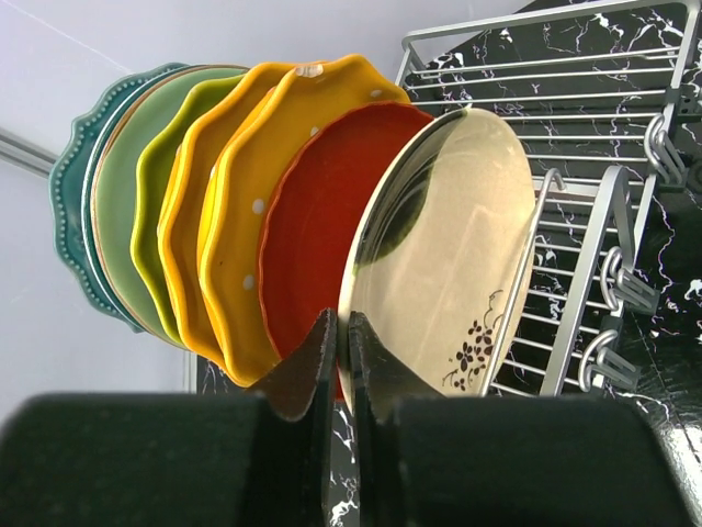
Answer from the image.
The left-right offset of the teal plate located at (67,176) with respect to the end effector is 17.1 centimeters left.
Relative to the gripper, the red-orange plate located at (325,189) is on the left.
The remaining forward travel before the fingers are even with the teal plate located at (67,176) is 12.4 centimeters.
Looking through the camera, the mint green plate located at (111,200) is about 22.7 centimeters away.
